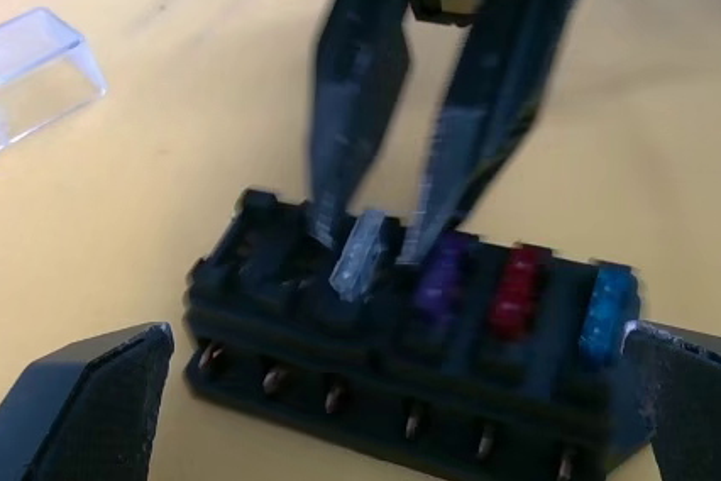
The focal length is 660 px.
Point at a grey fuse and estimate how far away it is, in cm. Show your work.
Position in the image: (359, 256)
Edge pixels: (342, 299), (383, 212)
Apparent size = √((383 − 342)² + (299 − 212)²) = 96 px
True size ≈ 2.0 cm
Depth = focal length × true size ÷ apparent size = 660 × 2.0 ÷ 96 = 13.8 cm
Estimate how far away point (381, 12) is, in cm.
13.7
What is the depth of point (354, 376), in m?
0.133
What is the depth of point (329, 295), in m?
0.133
